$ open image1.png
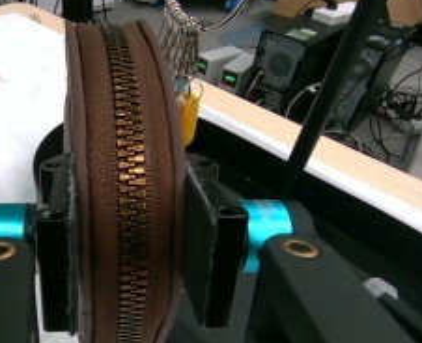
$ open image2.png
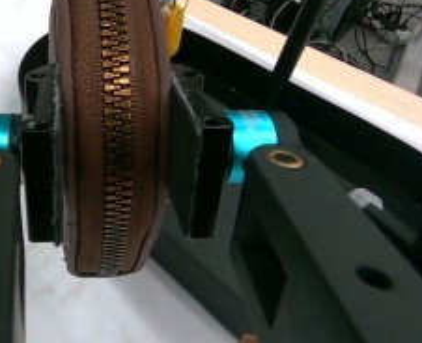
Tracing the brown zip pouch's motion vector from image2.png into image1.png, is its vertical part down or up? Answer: Down.
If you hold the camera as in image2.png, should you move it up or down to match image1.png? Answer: Up.
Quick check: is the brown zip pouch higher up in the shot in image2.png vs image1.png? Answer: Yes.
